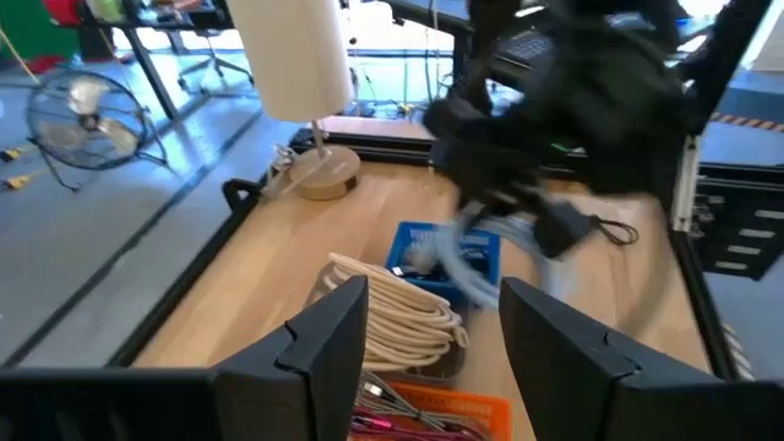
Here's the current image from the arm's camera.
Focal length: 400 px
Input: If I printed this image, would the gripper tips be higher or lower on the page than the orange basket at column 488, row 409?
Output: higher
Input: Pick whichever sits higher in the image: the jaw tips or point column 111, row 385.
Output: the jaw tips
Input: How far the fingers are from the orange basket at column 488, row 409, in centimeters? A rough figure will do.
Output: 36
